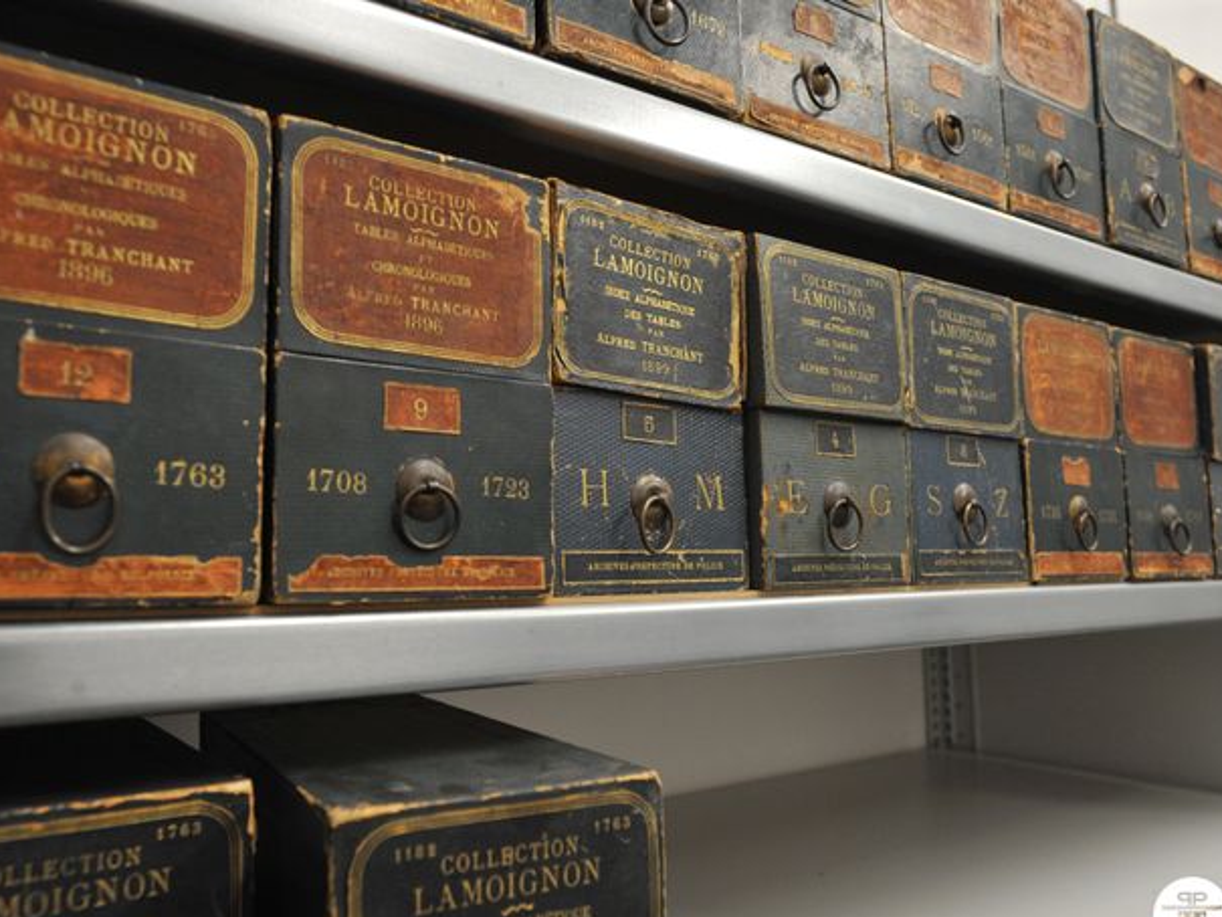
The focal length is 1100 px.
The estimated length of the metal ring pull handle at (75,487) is 3.8 centimetres.
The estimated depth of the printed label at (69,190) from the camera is 35.4 centimetres.
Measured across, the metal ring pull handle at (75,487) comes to 2.4 centimetres.
